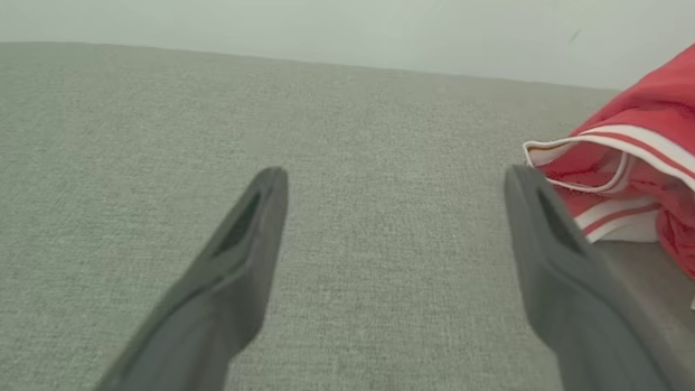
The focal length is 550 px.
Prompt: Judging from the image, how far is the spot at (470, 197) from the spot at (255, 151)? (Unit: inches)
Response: 4.9 in

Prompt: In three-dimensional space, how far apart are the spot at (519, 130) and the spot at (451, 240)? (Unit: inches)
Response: 5.3 in

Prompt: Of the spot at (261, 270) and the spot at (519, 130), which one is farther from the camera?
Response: the spot at (519, 130)

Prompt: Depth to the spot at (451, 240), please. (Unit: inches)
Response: 10.3 in

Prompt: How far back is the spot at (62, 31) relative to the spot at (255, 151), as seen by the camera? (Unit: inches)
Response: 11.4 in

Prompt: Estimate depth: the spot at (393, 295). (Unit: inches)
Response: 9.2 in

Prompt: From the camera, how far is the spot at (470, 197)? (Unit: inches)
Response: 11.4 in

